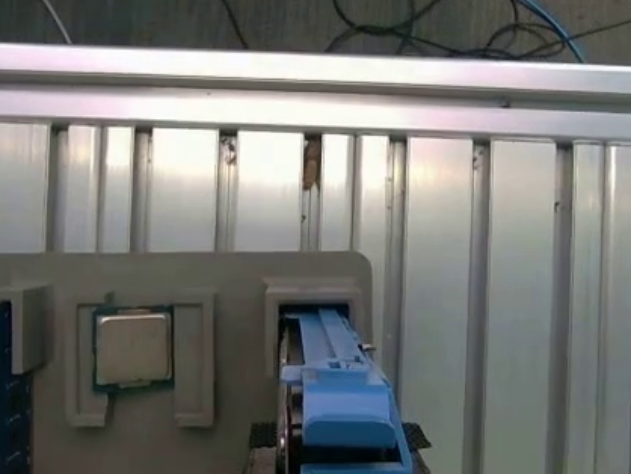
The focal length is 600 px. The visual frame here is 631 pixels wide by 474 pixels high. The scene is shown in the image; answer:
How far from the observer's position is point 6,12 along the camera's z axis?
109.9cm

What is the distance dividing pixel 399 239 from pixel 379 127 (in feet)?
0.177

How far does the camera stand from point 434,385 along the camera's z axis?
11.26 inches

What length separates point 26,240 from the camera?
0.276 m

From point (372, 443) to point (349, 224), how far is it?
0.552 feet

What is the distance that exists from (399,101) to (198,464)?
192 mm

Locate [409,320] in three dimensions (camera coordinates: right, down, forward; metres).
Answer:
(0.044, 0.039, 0.285)

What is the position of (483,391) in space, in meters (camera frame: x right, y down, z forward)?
(0.079, 0.073, 0.287)

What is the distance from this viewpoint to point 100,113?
0.914 feet

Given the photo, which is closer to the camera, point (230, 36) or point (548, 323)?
point (548, 323)

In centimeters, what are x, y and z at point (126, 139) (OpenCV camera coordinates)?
(-9.0, -4.6, 27.9)

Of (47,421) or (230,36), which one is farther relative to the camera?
(230,36)

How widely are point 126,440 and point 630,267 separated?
0.249 meters

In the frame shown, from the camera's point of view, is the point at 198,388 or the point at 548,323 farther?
the point at 548,323

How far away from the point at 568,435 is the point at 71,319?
236mm

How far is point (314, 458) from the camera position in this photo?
12.4cm

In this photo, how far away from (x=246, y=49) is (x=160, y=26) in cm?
16.9

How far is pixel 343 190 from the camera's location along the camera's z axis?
0.284m

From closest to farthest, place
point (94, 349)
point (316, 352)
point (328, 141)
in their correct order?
point (316, 352) < point (94, 349) < point (328, 141)

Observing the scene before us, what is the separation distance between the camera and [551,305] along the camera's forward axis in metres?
0.289

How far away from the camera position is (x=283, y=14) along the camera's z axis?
112.1cm

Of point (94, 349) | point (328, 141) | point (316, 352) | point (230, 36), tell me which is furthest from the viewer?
point (230, 36)

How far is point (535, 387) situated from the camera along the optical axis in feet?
0.947
